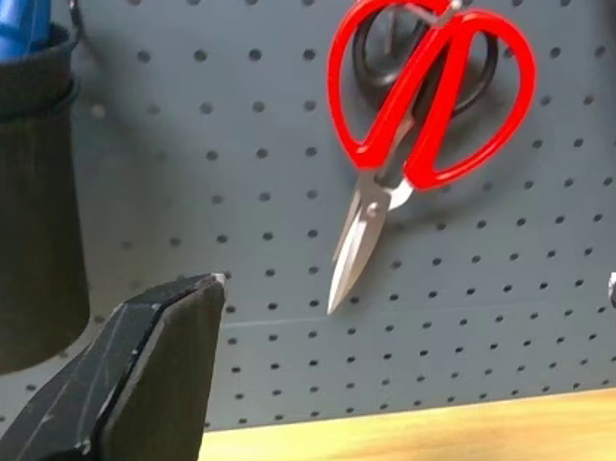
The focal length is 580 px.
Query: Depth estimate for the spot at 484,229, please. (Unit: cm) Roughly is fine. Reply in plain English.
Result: The spot at 484,229 lies at roughly 32cm from the camera.
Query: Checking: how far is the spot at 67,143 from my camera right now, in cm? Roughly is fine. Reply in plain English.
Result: The spot at 67,143 sits 21cm from the camera.
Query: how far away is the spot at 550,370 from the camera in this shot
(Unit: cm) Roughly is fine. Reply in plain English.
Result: The spot at 550,370 lies at roughly 39cm from the camera.
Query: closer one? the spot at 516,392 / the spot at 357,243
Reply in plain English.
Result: Depth-wise, of the spot at 516,392 and the spot at 357,243, the nearer is the spot at 357,243.
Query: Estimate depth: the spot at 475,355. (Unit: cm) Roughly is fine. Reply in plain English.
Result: The spot at 475,355 is at a depth of 37cm.
